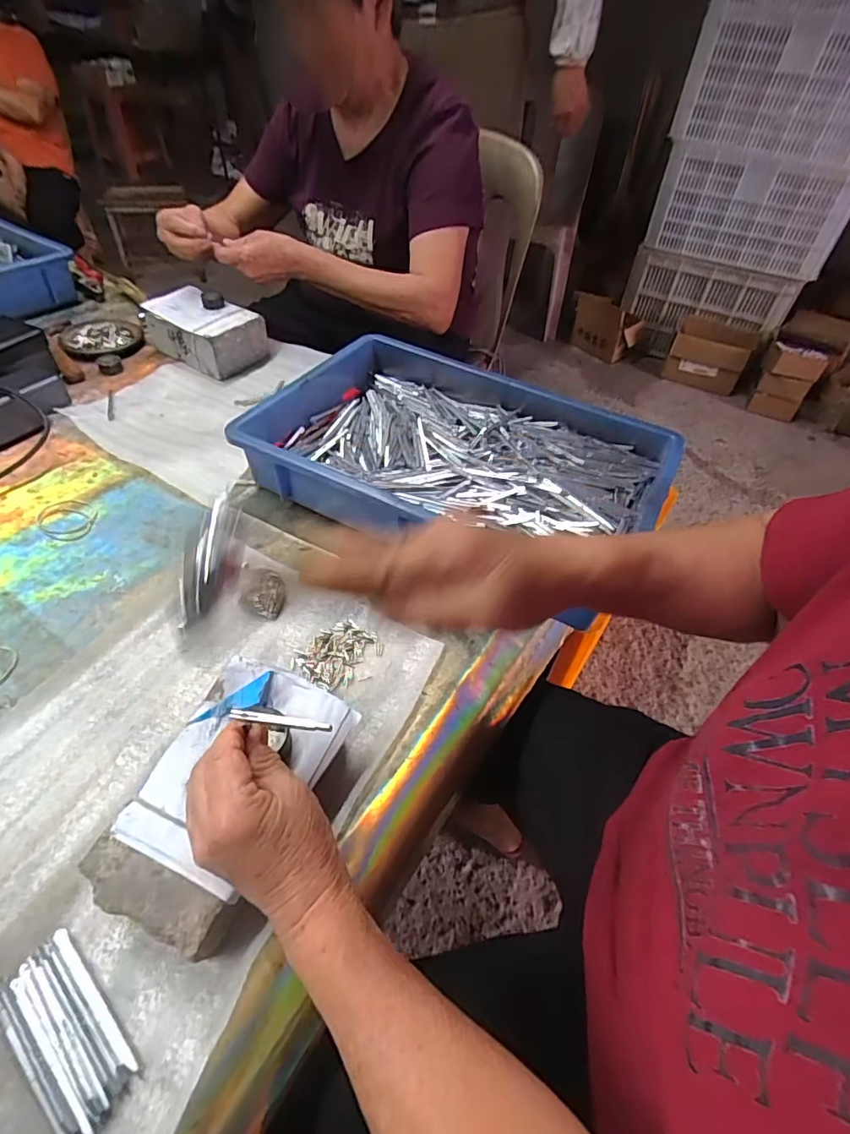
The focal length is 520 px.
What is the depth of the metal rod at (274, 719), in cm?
30.1
